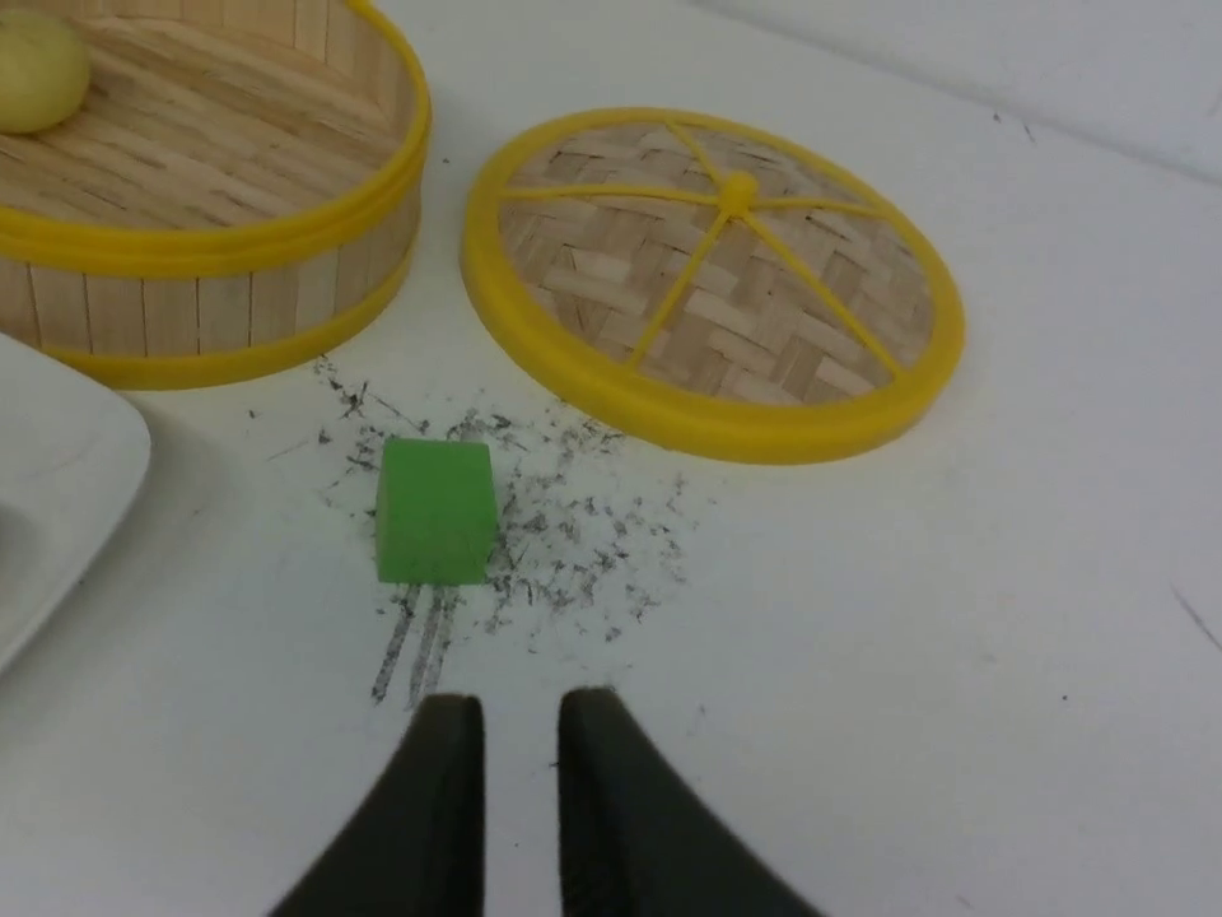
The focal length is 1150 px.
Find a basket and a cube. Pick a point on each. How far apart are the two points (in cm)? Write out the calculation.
Basket: pixel (172, 237), depth: about 37.8 cm
Cube: pixel (438, 501), depth: about 36.0 cm
Offset in the image plane: about 12.2 cm
Depth offset = 37.8 - 36.0 = 1.8 cm
Total distance = sqrt(offset in the image plane^2 + depth offset^2) = sqrt(12.2^2 + 1.8^2) = 12.3 cm
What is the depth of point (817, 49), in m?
0.687
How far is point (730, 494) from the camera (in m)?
0.430
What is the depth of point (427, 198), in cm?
53.0
